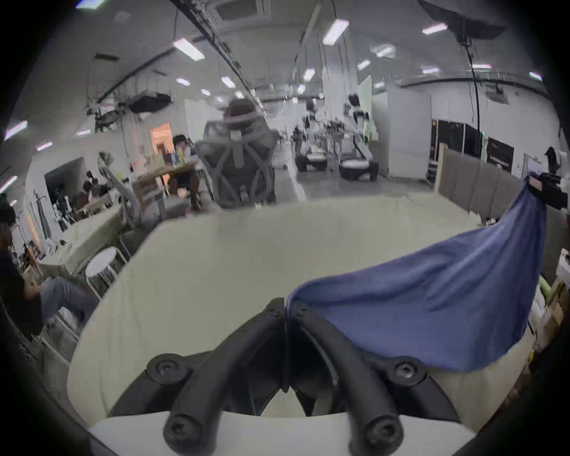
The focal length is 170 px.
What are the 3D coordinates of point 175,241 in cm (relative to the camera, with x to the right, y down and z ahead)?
(-53.5, 6.5, 71.1)

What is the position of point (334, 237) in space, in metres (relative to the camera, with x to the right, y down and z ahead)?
(0.187, 0.034, 0.625)

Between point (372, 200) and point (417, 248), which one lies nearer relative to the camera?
point (417, 248)

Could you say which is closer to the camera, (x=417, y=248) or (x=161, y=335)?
(x=161, y=335)

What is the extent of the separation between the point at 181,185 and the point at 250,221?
79.19 inches

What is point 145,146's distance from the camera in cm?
480.8

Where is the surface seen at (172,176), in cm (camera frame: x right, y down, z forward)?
(-160.7, -73.7, 197.5)

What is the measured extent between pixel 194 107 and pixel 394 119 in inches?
257.91

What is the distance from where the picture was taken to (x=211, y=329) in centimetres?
34.3

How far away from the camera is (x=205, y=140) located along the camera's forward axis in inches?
30.69

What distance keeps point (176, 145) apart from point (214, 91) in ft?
17.715

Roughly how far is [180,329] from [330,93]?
625.6cm

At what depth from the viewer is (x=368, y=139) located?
8.666 ft

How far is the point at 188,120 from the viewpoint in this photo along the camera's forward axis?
4734 millimetres

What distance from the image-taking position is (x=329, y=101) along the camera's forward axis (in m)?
4.344

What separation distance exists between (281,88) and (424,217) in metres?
7.510

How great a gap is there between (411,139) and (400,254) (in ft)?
10.178

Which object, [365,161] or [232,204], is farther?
[365,161]

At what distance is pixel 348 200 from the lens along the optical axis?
35.90 inches

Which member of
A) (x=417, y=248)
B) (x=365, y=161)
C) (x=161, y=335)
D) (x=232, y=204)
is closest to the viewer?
(x=161, y=335)

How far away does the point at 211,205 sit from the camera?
7.843ft

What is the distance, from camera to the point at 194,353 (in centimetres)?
28.3

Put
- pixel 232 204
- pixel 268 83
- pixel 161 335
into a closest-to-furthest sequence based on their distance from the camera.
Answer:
pixel 161 335, pixel 232 204, pixel 268 83
